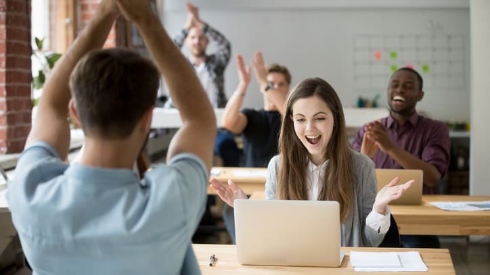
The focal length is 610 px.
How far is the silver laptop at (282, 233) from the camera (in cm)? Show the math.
Edges: (234, 230), (340, 233)
True size ≈ 32.6 cm
Size in pixels = sqrt((340 - 234)^2 + (233 - 230)^2) = 106 px
Depth = focal length * true size / size in pixels = 610 * 32.6 / 106 = 187.6 cm
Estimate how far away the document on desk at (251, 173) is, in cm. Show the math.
Edges: (232, 173), (266, 173)
True size ≈ 22.9 cm
Size in pixels = 266 - 232 = 34 px
Depth = focal length * true size / size in pixels = 610 * 22.9 / 34 = 410.9 cm
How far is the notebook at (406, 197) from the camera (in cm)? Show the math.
Edges: (377, 187), (422, 187)
True size ≈ 22.4 cm
Size in pixels = 422 - 377 = 45 px
Depth = focal length * true size / size in pixels = 610 * 22.4 / 45 = 303.6 cm
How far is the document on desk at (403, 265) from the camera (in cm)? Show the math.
Edges: (350, 261), (423, 261)
True size ≈ 23.9 cm
Size in pixels = 423 - 350 = 73 px
Depth = focal length * true size / size in pixels = 610 * 23.9 / 73 = 199.7 cm
